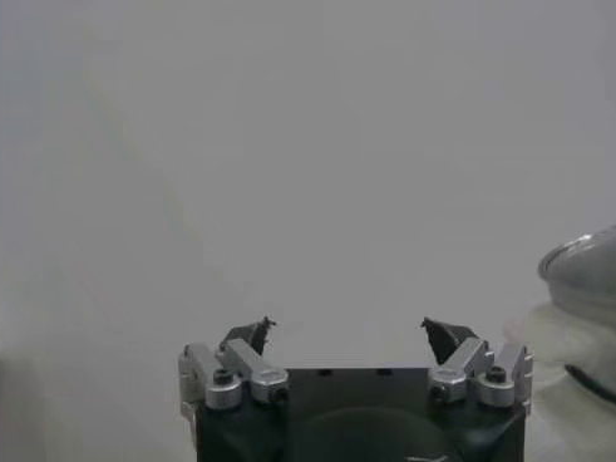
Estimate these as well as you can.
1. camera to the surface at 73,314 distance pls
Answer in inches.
21.8in
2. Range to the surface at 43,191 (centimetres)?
53.8cm
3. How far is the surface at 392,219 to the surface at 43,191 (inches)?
17.8in
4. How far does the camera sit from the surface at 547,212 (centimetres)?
55.0cm
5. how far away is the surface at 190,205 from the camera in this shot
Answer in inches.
21.3in
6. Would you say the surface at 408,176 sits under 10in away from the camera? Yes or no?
no
